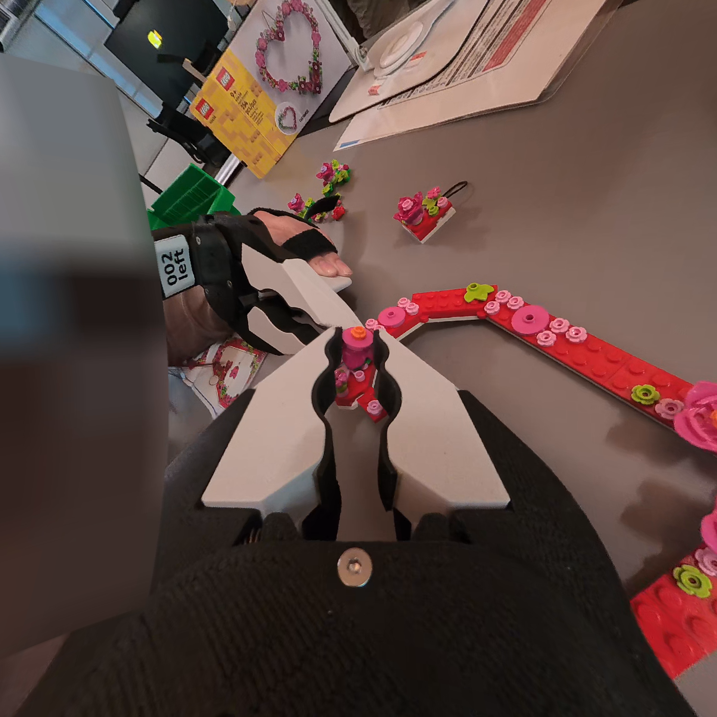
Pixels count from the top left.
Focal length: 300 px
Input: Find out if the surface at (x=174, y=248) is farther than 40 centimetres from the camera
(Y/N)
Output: N
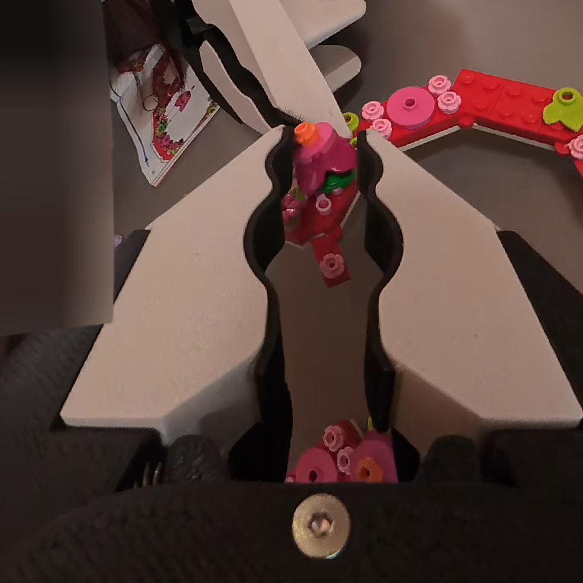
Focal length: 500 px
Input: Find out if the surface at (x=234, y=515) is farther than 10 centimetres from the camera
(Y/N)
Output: N
